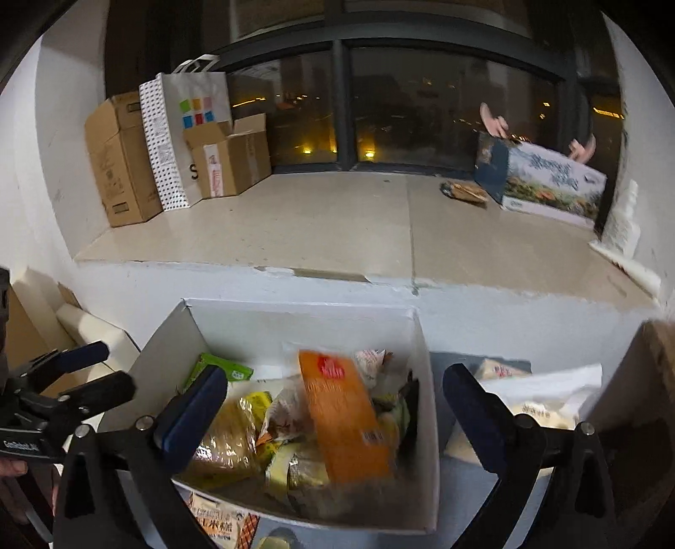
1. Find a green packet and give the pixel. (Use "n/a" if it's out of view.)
<236, 369>
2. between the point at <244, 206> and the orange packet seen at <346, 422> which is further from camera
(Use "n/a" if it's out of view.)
Farther: the point at <244, 206>
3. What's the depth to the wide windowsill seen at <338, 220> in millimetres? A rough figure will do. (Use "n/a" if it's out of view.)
Looks like 418 millimeters.
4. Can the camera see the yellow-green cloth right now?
no
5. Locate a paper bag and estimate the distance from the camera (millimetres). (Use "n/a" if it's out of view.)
<177, 135>, 487 millimeters
